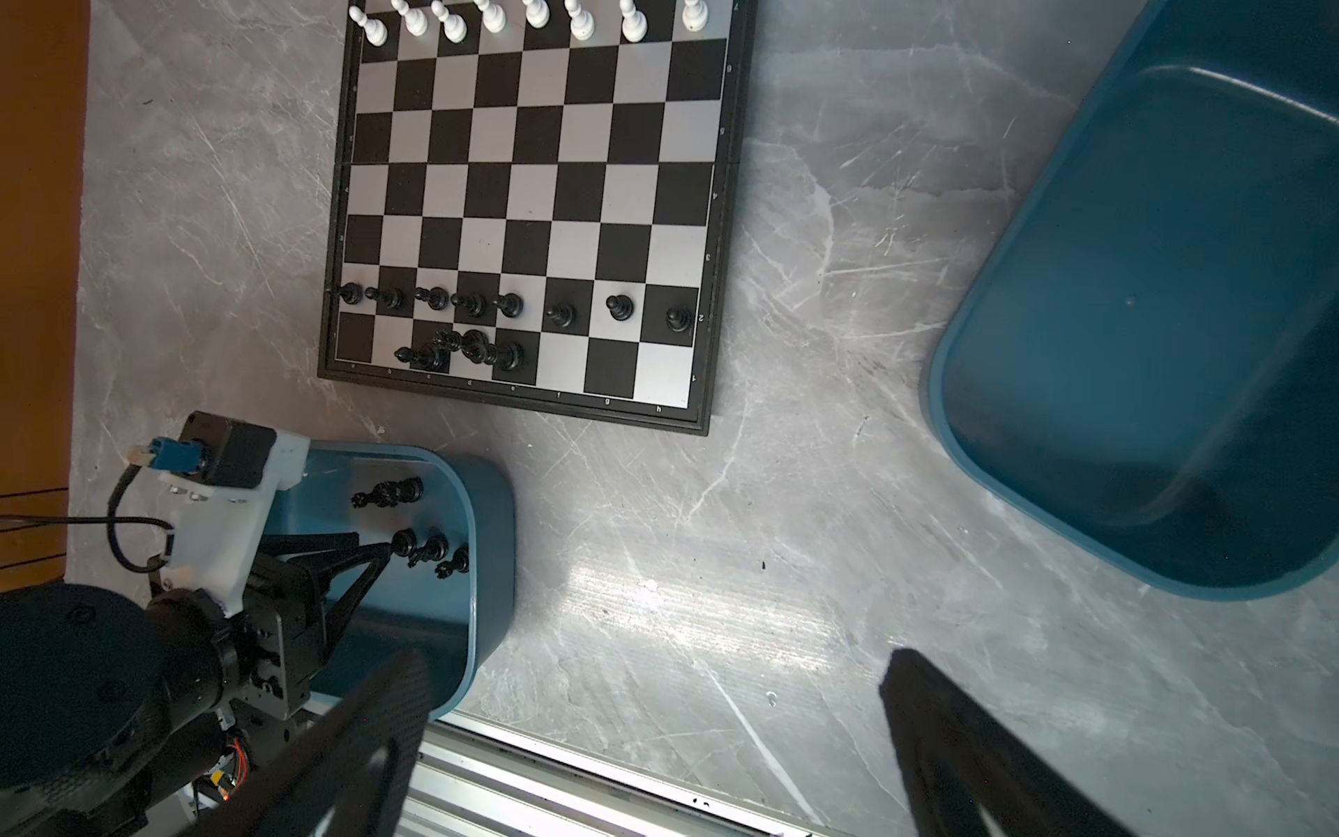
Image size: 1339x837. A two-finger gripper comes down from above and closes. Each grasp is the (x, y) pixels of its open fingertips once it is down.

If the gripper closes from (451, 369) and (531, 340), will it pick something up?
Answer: Yes

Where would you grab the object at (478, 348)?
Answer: [[479, 382], [497, 324]]

